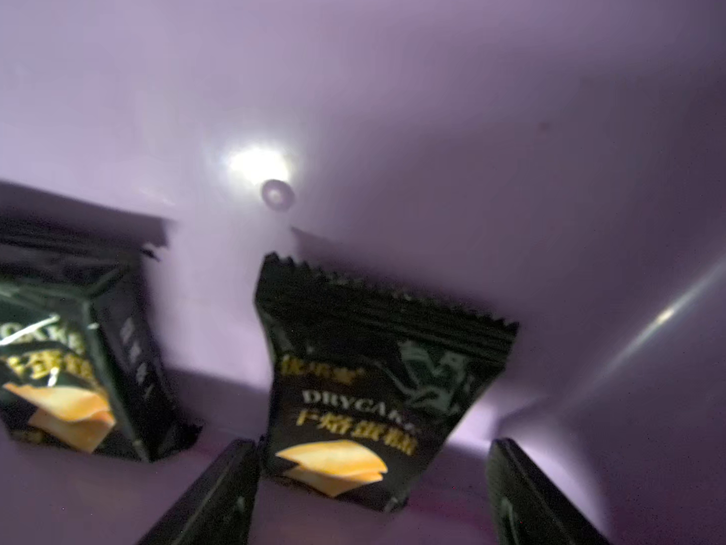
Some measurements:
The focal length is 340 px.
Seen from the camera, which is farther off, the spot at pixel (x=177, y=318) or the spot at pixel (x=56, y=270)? spot at pixel (x=177, y=318)
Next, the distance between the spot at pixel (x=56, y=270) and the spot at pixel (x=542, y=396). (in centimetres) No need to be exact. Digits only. 13
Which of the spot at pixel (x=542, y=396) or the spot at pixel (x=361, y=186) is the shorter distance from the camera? spot at pixel (x=361, y=186)
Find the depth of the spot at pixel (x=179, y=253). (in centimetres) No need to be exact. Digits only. 8
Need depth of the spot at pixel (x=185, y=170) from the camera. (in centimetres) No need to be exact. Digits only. 7
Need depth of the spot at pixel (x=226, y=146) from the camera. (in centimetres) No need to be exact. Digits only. 7
